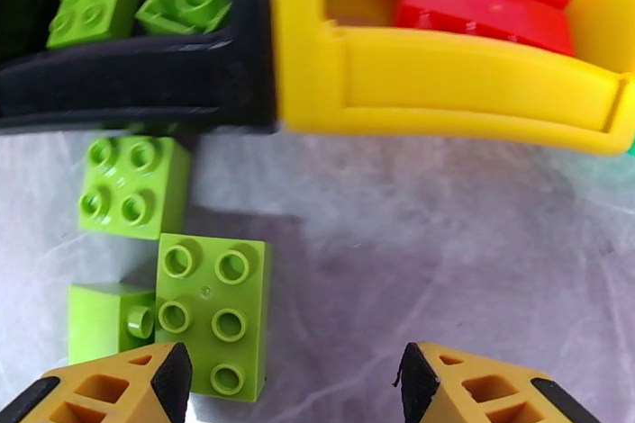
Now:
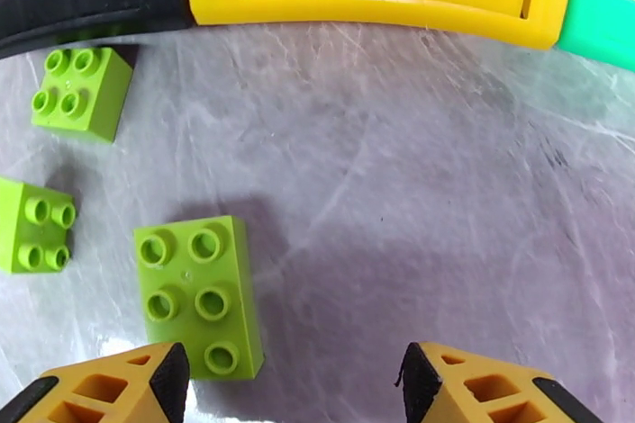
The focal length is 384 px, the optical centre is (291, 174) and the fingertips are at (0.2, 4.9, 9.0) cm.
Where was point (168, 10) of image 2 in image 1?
[255, 116]
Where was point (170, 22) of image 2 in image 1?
[253, 127]
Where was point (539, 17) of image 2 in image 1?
[619, 131]
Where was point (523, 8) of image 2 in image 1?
[607, 122]
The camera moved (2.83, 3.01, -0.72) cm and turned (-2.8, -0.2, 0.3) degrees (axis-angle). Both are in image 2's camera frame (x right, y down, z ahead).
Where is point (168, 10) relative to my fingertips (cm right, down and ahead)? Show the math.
Match in image 1: (255, 116)
Lens distortion: too large to triangulate
Depth ≈ 10.3 cm
Right of the camera ≈ -3.7 cm
Down from the camera ≈ -5.0 cm
Offset = (right, down, depth) − fingertips = (-3.7, -5.0, 10.3) − (0.2, 4.9, 9.0) = (-3.9, -9.9, 1.3) cm
Between the fingers? no
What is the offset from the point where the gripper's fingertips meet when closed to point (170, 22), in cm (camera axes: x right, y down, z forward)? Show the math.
Match in image 1: (253, 127)
Lens distortion: too large to triangulate
Depth ≈ 10.7 cm
Right of the camera ≈ -3.7 cm
Down from the camera ≈ -4.7 cm
Offset = (right, down, depth) − fingertips = (-3.7, -4.7, 10.7) − (0.2, 4.9, 9.0) = (-3.9, -9.6, 1.7) cm
Between the fingers? no
